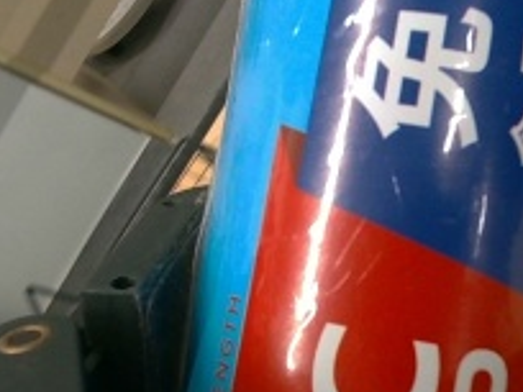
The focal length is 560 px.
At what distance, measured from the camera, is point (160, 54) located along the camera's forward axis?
166.4 cm

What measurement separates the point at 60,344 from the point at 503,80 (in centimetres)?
6.0

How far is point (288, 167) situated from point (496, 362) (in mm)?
32

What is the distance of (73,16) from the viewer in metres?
1.271

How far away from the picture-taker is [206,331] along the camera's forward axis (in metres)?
0.072

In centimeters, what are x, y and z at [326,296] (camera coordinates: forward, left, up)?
(6.2, -0.7, -1.1)

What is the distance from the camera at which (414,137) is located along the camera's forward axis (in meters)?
0.061

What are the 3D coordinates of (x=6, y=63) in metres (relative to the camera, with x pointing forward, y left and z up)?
(1.231, 0.525, 0.278)

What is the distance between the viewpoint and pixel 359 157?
0.204 ft

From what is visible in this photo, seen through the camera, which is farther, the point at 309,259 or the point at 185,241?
the point at 185,241

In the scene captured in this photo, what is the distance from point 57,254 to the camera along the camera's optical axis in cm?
145.5

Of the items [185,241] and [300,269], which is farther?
[185,241]

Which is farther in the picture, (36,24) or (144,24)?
(144,24)

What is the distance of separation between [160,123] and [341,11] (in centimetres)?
149.5

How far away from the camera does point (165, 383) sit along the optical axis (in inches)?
3.06

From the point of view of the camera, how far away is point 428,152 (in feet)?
0.198
